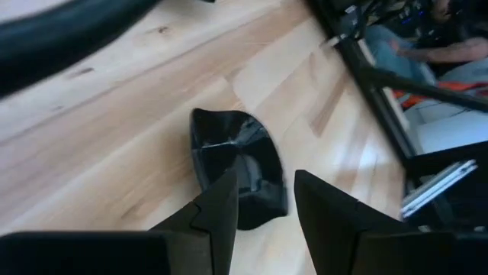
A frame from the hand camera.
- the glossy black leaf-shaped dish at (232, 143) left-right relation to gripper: left
